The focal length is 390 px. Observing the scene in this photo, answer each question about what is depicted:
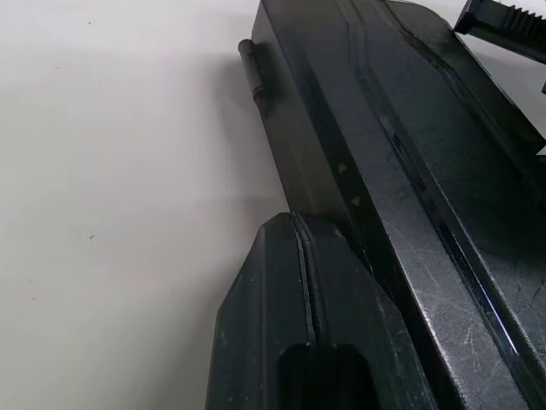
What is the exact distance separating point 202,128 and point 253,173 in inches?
0.85

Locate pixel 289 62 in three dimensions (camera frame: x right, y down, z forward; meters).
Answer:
(0.005, -0.040, 0.110)

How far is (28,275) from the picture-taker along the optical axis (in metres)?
0.08

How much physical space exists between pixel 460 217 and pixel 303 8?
0.08 m

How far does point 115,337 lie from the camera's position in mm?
81

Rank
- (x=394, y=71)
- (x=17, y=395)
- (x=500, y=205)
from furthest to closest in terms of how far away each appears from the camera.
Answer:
1. (x=394, y=71)
2. (x=500, y=205)
3. (x=17, y=395)

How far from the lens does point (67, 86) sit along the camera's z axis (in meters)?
0.11

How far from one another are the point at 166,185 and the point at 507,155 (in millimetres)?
92

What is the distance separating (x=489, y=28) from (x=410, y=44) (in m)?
0.03

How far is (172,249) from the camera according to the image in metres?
0.10

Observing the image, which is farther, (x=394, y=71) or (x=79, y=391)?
(x=394, y=71)

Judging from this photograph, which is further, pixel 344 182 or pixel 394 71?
pixel 394 71

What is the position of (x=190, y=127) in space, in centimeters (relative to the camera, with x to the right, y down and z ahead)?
(-2.5, -2.3, 11.7)

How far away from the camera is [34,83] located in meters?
0.11

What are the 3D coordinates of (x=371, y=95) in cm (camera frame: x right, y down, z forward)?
(2.7, -3.0, 10.6)

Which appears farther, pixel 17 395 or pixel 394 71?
pixel 394 71

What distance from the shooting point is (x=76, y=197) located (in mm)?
94

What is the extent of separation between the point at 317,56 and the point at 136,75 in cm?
5.8

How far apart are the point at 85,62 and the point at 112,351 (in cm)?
9.1

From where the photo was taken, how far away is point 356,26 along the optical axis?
0.13 meters

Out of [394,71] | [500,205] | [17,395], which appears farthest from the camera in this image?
[394,71]

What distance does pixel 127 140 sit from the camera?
4.24 inches

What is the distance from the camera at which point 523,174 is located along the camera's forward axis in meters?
0.10
